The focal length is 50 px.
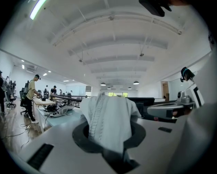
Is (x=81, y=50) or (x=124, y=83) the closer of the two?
(x=81, y=50)

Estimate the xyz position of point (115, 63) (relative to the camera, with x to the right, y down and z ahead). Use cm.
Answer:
(64.8, -206.5, 427.3)

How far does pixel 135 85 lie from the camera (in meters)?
7.480

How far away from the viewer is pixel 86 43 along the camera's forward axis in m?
2.281

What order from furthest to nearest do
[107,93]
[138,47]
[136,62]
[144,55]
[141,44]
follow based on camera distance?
[107,93]
[136,62]
[144,55]
[138,47]
[141,44]

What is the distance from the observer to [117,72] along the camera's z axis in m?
5.304

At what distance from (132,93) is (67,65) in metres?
8.332

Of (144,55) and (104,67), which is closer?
(144,55)

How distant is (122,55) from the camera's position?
3376mm

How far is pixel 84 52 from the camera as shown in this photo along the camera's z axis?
301.8cm

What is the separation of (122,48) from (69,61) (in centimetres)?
373.4

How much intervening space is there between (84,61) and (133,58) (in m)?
4.059

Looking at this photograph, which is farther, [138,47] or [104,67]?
[104,67]

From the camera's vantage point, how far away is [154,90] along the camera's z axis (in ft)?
12.437

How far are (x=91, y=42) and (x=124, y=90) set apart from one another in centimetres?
695.0

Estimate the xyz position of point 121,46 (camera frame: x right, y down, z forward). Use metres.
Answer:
(0.782, -2.401, 2.535)

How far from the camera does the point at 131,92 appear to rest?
7.431 m

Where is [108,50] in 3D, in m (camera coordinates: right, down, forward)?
(-0.031, -2.393, 2.963)

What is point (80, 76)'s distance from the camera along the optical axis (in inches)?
172.95

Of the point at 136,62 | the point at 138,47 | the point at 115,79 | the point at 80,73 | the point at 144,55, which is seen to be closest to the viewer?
the point at 138,47

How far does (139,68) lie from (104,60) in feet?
11.263

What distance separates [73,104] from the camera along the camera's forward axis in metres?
4.137

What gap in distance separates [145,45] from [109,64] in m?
3.116
